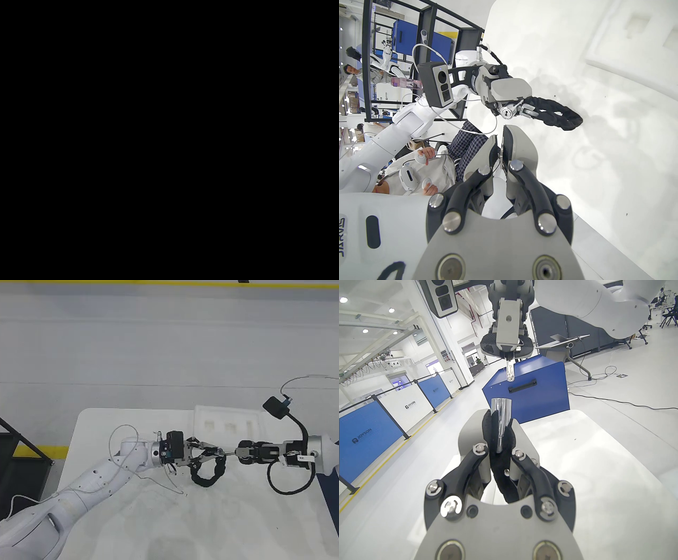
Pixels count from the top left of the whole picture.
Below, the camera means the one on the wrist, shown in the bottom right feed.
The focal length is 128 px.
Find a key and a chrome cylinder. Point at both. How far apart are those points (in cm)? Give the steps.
Key: at (510, 371), depth ≈ 12.4 cm
Chrome cylinder: at (501, 412), depth ≈ 11.8 cm
Offset in the image plane ≈ 4.2 cm
Depth offset = 12.4 - 11.8 = 0.6 cm
Distance = sqrt(offset in the image plane^2 + depth offset^2) = sqrt(4.2^2 + 0.6^2) = 4.2 cm
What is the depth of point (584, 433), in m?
0.438
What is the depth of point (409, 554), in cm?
81.4
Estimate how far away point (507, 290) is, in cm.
11.5
